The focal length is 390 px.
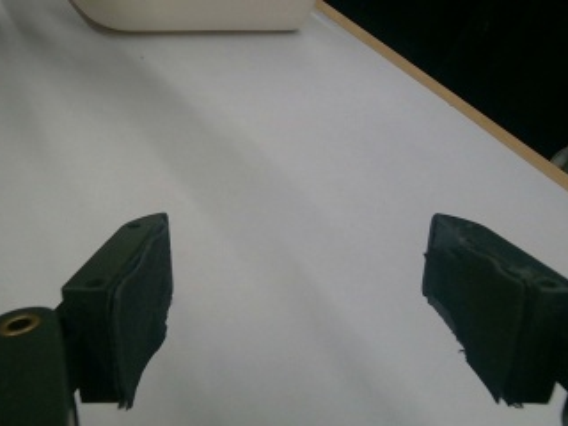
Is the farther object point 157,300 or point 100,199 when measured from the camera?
point 100,199

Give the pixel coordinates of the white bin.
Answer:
[192,15]

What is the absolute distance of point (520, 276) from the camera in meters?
0.071

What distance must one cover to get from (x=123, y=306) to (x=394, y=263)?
186mm

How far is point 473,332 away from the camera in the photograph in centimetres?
8.1

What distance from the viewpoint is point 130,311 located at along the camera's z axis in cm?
6.9

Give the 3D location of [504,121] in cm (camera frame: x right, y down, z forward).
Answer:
(86.3, -35.8, 154.5)

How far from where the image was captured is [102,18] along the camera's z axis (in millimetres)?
291

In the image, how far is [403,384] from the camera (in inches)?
6.88

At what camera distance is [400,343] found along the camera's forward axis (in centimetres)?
18.9

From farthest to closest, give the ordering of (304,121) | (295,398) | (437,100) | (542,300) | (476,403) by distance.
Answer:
(437,100) > (304,121) > (476,403) > (295,398) > (542,300)

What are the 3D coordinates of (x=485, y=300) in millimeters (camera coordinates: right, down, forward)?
(40, 17, 78)

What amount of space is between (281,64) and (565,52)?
1439 mm

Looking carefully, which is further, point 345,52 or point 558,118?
point 558,118

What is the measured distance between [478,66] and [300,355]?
1.614m

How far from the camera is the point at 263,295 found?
0.597 feet

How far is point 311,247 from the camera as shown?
0.214 m

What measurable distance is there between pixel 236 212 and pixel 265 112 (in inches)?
4.41
